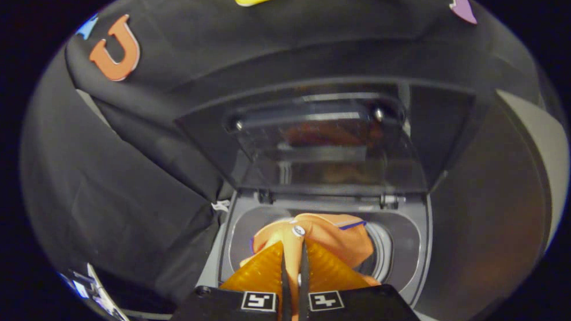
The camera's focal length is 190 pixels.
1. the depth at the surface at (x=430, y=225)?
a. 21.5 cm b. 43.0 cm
a
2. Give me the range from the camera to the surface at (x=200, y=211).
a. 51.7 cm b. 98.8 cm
b
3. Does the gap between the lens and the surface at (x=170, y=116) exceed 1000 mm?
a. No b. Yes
a
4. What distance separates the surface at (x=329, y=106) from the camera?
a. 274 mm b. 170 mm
b
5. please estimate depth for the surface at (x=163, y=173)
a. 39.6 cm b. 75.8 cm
b
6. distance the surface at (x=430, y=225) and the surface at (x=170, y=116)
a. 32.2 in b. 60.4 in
a
